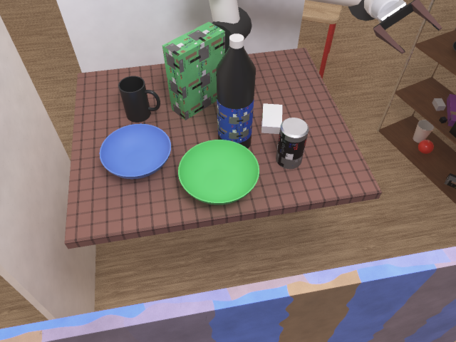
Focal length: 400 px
Give me the depth of the box seen at 271,118.
Answer: about 42.2 in
Estimate depth: pixel 410,17.
Answer: about 114.7 in
How far is the bowl seen at 135,151 from pixel 16,292?
Answer: about 40.1 in
camera to the bowl seen at 135,151 distance pls
Answer: about 40.4 in
What distance separates pixel 16,292 from the camera?
Answer: about 63.7 in
The can seen at 291,142 is how far from the camera?
Answer: about 36.0 in
distance from camera to pixel 184,73?
Answer: about 38.9 in
So how far is the box seen at 271,118 from the can seen at 291,142?
Answer: about 6.9 in
